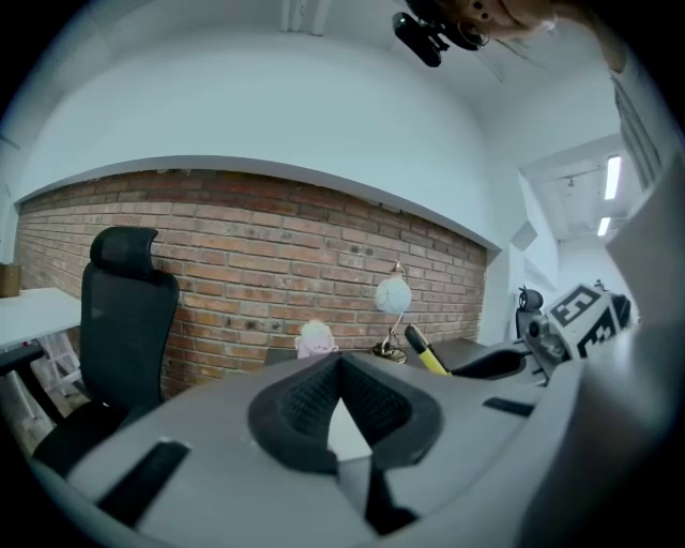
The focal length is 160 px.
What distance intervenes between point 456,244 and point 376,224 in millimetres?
596

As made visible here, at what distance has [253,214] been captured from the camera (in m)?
0.556

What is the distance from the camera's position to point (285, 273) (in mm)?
595

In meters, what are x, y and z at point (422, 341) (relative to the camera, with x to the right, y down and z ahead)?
(0.087, 0.073, 0.154)

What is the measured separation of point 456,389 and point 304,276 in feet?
1.970

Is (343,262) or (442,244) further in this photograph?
(442,244)

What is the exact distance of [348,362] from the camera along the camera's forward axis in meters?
0.092

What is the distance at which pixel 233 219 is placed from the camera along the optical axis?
0.534m

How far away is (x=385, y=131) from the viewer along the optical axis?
583mm

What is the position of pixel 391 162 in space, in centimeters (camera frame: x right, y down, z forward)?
(21.2, -46.9, 58.5)

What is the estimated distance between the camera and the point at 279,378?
6.6 cm

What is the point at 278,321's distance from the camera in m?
0.585

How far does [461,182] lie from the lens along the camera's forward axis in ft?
2.432

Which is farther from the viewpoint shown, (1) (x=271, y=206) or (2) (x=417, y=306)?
(2) (x=417, y=306)

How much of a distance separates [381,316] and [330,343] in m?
0.325

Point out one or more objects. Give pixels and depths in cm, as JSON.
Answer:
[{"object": "knife", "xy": [427, 354], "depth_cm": 14.9}]

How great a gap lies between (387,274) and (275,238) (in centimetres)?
50.7

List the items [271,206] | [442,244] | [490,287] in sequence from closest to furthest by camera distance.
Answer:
[271,206]
[442,244]
[490,287]
